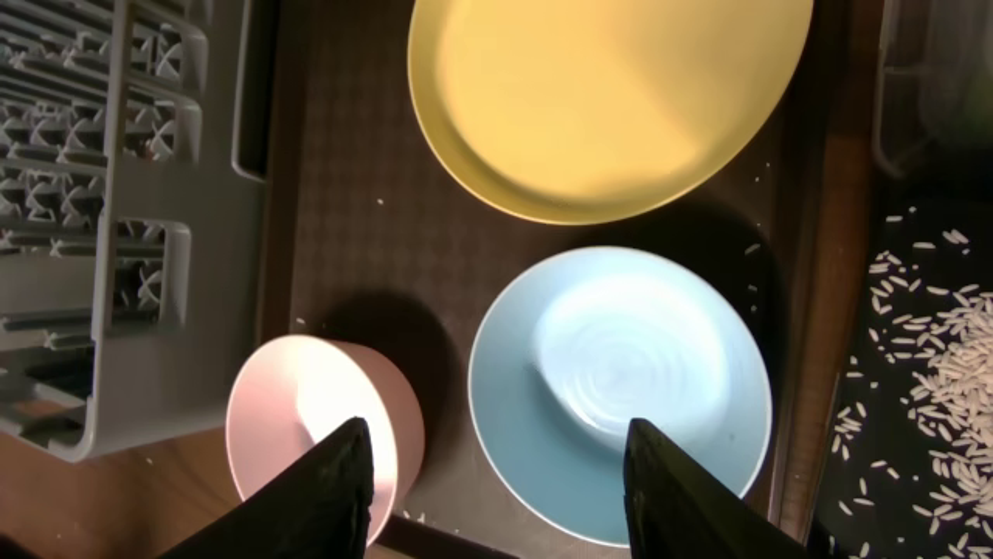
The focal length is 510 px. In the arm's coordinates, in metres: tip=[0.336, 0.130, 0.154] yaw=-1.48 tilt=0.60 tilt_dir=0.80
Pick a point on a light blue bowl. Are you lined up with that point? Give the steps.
Light blue bowl: pixel (615, 342)
Spot straight below the gripper: (627, 356)
Offset right in the picture ≈ -0.006 m
Offset up in the picture ≈ 0.007 m
Picture right, in the arm's axes = (cos(yaw), sin(yaw)) = (cos(-1.48), sin(-1.48)) = (0.091, -0.996)
Picture up, in the arm's axes = (-sin(yaw), cos(yaw)) = (0.996, 0.091)
Move = offset right · picture right + offset up · picture up = -0.006 · (0.091, -0.996) + 0.007 · (0.996, 0.091) = (0.006, 0.007) m
New position = tip + move = (0.336, 0.130) + (0.006, 0.007) = (0.342, 0.137) m
Length of the move = √(0.006² + 0.007²) = 0.009 m
Lined up (within 0.02 m)? 0.009 < 0.02, so yes
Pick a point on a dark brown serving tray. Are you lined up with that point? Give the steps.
Dark brown serving tray: pixel (394, 255)
Spot straight below the gripper: (627, 356)
Offset right in the picture ≈ -0.133 m
Offset up in the picture ≈ 0.050 m
Picture right, in the arm's axes = (cos(yaw), sin(yaw)) = (cos(-1.48), sin(-1.48)) = (0.091, -0.996)
Picture up, in the arm's axes = (-sin(yaw), cos(yaw)) = (0.996, 0.091)
Move = offset right · picture right + offset up · picture up = -0.133 · (0.091, -0.996) + 0.050 · (0.996, 0.091) = (0.038, 0.137) m
New position = tip + move = (0.336, 0.130) + (0.038, 0.137) = (0.374, 0.267) m
Length of the move = √(0.038² + 0.137²) = 0.142 m
Lined up (within 0.02 m)? 0.142 ≥ 0.02, so no
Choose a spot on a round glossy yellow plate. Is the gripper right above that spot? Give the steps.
Round glossy yellow plate: pixel (591, 100)
Spot straight below the gripper: (627, 356)
Offset right in the picture ≈ -0.018 m
Offset up in the picture ≈ 0.124 m
Picture right, in the arm's axes = (cos(yaw), sin(yaw)) = (cos(-1.48), sin(-1.48)) = (0.091, -0.996)
Picture up, in the arm's axes = (-sin(yaw), cos(yaw)) = (0.996, 0.091)
Move = offset right · picture right + offset up · picture up = -0.018 · (0.091, -0.996) + 0.124 · (0.996, 0.091) = (0.122, 0.029) m
New position = tip + move = (0.336, 0.130) + (0.122, 0.029) = (0.458, 0.159) m
Length of the move = √(0.122² + 0.029²) = 0.125 m
Lined up (within 0.02 m)? 0.125 ≥ 0.02, so no
